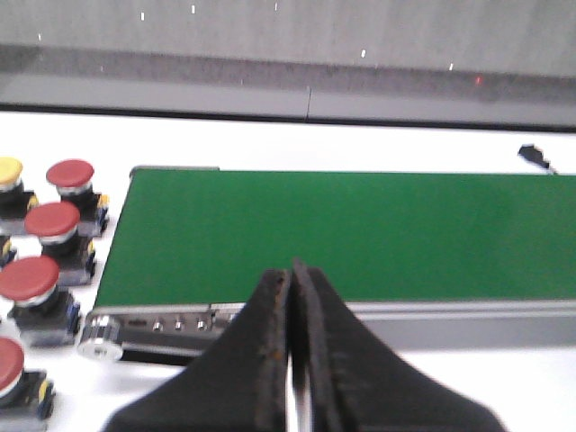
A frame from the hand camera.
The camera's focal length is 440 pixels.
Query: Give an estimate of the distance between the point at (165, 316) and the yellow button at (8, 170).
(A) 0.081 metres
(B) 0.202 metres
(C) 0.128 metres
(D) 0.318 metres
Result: B
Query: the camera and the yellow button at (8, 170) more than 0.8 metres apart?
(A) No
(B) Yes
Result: A
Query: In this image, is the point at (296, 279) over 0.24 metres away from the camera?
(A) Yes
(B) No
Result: B
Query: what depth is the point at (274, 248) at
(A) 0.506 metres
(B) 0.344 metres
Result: B
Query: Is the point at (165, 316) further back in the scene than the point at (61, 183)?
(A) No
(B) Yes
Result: A
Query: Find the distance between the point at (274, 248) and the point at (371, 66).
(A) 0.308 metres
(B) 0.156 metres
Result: A
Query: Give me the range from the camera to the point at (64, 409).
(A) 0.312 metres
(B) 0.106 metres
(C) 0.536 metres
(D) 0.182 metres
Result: A
